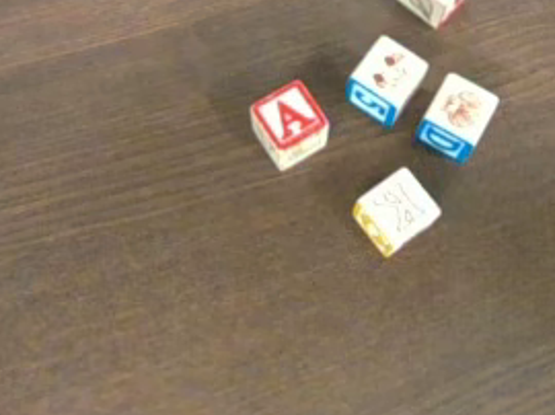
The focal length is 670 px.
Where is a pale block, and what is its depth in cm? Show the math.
Pixel: (397, 210)
Edges: (366, 233), (423, 189)
Span in pixels = √((423 - 366)² + (233 - 189)²) = 72 px
Actual span ≈ 3.6 cm
Depth = focal length · actual span / span in pixels = 670 · 3.6 / 72 = 33.5 cm
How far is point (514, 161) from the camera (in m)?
0.377
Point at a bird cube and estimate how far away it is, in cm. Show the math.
Pixel: (389, 74)
Edges: (364, 112), (406, 49)
Span in pixels = √((406 - 364)² + (112 - 49)²) = 76 px
Actual span ≈ 4.1 cm
Depth = focal length · actual span / span in pixels = 670 · 4.1 / 76 = 36.1 cm
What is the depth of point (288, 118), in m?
0.340
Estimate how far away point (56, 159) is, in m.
0.356
